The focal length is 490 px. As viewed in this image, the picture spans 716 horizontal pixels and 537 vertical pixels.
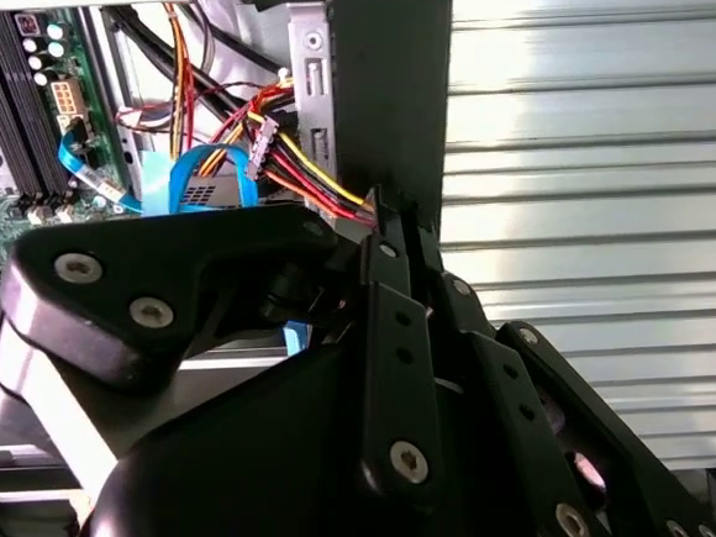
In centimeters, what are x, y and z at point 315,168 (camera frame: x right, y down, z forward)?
(-1.4, -3.3, 16.2)

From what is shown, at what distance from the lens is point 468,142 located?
34.2cm

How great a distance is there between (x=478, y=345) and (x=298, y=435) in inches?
1.80

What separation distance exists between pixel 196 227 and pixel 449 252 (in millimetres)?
315

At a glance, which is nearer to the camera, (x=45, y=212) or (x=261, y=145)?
(x=261, y=145)

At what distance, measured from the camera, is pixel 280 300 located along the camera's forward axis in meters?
0.11

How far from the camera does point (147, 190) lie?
14.0 centimetres

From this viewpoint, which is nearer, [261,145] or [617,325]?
[261,145]

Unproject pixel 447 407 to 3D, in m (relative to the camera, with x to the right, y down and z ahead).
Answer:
(0.016, 0.026, 0.091)

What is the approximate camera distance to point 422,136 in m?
0.16

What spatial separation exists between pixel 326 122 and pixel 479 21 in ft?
0.63

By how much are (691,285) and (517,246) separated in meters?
0.16

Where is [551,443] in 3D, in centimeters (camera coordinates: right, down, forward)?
(3.2, 2.9, 8.2)

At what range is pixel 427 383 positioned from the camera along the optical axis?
3.24 inches

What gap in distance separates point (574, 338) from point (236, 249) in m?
0.41

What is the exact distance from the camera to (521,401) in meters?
0.09

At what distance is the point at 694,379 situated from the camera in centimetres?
47.0

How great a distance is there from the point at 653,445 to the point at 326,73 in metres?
0.55

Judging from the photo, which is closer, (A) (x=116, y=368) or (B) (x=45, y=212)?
(A) (x=116, y=368)

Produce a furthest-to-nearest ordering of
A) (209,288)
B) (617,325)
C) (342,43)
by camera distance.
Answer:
(617,325) > (342,43) > (209,288)

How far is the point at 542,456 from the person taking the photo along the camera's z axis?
7.8 cm

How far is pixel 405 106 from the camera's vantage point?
0.15m

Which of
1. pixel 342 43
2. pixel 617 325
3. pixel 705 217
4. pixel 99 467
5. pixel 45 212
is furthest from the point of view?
pixel 617 325
